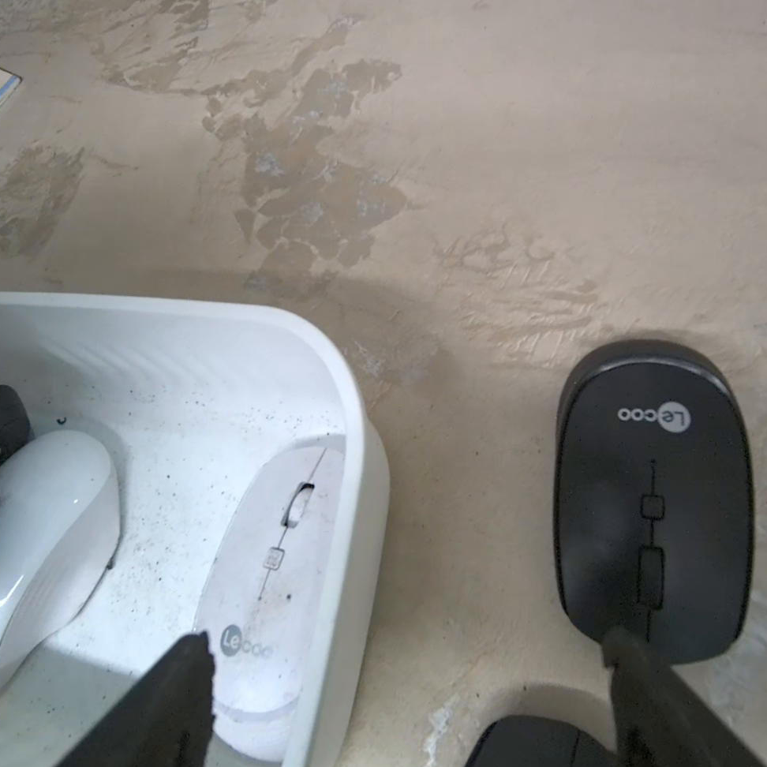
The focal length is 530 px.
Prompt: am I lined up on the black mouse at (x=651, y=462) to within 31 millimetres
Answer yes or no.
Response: No.

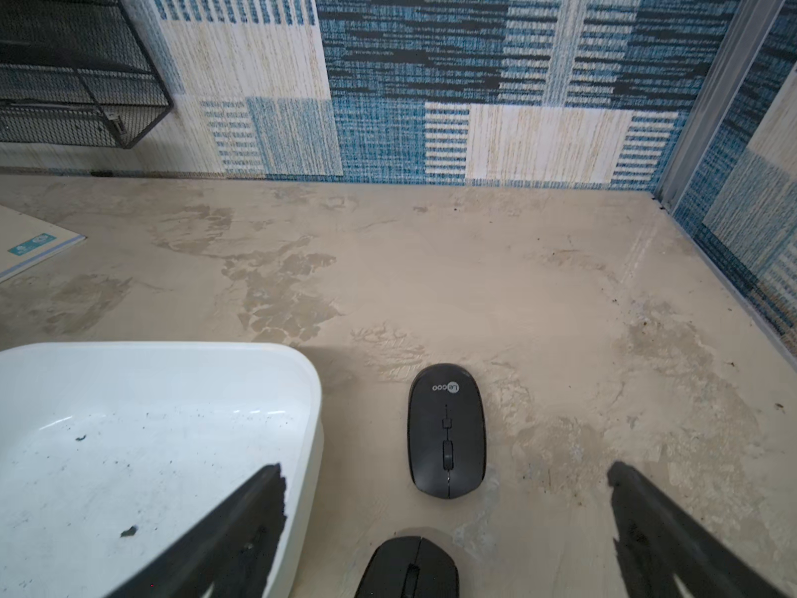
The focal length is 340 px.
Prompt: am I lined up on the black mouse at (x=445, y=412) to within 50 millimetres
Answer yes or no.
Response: No.

